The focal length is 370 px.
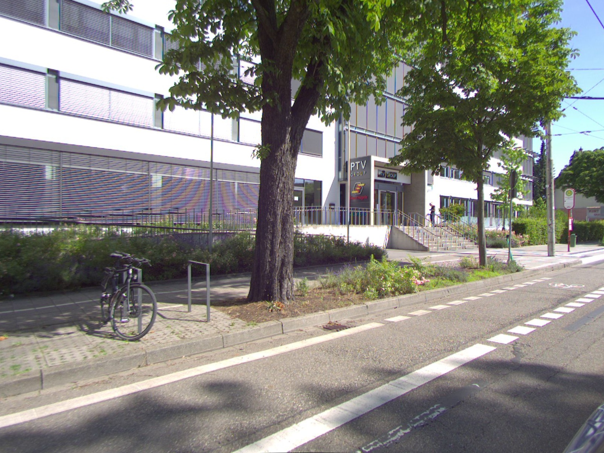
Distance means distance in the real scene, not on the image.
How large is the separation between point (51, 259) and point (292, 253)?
682cm

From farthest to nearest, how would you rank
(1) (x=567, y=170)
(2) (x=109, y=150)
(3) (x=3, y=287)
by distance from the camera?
1. (1) (x=567, y=170)
2. (2) (x=109, y=150)
3. (3) (x=3, y=287)

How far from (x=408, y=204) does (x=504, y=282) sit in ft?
56.9

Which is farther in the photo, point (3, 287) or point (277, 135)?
point (3, 287)

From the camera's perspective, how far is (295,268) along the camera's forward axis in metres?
12.2

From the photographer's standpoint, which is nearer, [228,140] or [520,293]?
[228,140]

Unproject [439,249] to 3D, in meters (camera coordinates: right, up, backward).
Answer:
(7.66, -1.21, -20.62)

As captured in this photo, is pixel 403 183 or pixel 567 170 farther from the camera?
pixel 567 170

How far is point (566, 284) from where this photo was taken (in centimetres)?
971

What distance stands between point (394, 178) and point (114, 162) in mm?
17858

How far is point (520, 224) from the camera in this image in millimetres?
25506

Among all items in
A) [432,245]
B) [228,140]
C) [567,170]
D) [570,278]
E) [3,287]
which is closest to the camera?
[228,140]

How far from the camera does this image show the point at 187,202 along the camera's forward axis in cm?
1810

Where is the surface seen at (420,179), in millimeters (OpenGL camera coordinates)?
(8554, 3239, -26726)

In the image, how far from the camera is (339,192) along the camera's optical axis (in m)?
26.3

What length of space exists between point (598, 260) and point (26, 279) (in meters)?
21.3

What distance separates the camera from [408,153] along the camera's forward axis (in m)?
11.5

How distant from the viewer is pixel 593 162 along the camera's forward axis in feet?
110

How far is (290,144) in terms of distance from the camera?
22.3m

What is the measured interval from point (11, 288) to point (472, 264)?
12811mm

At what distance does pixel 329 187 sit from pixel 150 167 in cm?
1133

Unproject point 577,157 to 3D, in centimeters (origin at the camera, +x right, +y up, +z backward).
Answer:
(2736, 654, -3664)

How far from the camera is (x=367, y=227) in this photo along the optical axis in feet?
66.9
